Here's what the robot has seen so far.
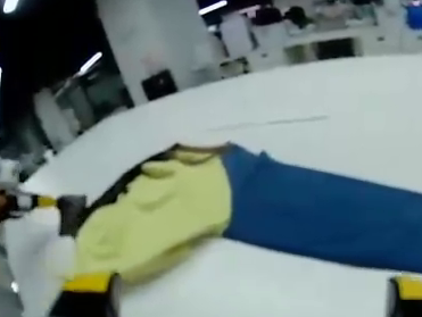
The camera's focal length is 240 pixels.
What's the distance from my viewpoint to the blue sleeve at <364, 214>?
about 19.9 cm

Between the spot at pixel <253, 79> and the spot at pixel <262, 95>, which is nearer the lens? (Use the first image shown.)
the spot at pixel <262, 95>

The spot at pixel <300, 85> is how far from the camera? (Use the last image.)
about 63.5 cm

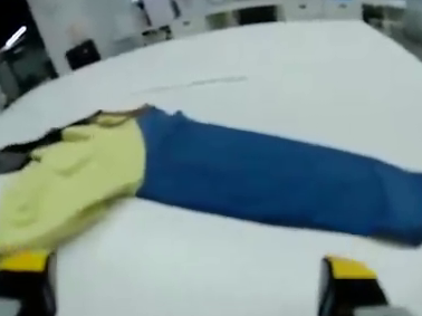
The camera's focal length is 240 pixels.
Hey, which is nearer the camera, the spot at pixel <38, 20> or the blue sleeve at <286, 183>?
the blue sleeve at <286, 183>

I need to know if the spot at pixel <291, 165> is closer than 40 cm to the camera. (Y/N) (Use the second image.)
Y

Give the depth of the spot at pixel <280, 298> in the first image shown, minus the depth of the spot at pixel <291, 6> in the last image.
-157.9 cm

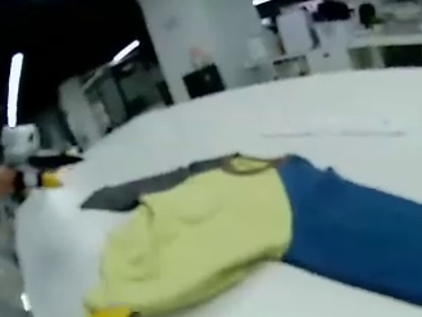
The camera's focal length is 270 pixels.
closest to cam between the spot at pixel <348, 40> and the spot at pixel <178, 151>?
the spot at pixel <178, 151>

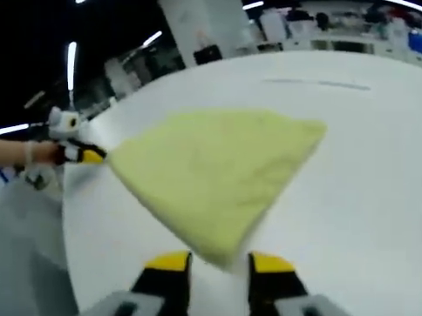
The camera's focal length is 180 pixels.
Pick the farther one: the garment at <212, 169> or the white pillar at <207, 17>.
the white pillar

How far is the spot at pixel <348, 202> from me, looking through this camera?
about 12.0 cm

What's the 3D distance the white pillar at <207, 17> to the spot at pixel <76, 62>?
about 437.9 cm

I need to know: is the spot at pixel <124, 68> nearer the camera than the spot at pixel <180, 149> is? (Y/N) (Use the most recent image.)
N

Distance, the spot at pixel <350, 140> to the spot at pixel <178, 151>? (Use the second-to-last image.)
about 44.8 cm

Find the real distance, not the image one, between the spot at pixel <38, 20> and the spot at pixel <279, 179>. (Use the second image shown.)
about 371.4 cm

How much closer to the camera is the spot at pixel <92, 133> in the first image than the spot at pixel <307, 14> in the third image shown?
69.0 cm

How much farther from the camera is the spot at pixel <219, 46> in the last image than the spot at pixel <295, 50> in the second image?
193.0 cm

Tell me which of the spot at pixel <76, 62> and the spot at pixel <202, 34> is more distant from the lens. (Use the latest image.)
the spot at pixel <76, 62>

